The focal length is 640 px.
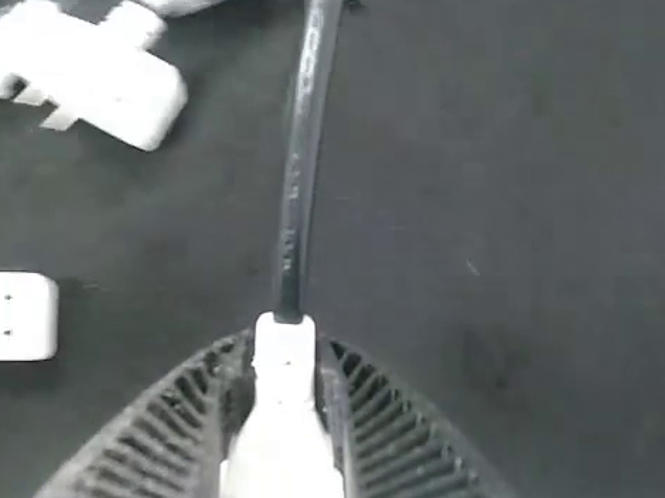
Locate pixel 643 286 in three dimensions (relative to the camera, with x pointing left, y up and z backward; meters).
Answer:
(-0.122, -0.015, -0.256)

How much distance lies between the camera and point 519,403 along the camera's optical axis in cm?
24.2

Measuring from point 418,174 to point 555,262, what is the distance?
0.06 metres

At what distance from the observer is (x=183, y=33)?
25.1 centimetres

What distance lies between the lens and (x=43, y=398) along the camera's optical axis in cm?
22.3

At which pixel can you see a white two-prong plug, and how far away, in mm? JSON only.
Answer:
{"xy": [280, 467], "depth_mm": 116}

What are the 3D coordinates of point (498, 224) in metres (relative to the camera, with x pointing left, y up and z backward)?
(-0.065, 0.010, -0.253)

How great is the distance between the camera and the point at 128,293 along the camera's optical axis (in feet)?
0.76

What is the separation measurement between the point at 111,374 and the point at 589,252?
0.614 feet

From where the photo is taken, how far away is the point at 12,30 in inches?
8.74

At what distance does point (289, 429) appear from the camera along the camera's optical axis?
11.6 centimetres

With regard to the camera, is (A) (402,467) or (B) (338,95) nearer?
(A) (402,467)

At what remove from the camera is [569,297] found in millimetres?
252

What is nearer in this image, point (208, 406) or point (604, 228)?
point (208, 406)

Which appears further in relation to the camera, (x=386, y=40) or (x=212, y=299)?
(x=386, y=40)

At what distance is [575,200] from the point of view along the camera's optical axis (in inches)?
10.18

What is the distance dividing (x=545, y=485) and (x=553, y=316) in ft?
0.21

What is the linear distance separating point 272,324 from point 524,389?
156 mm
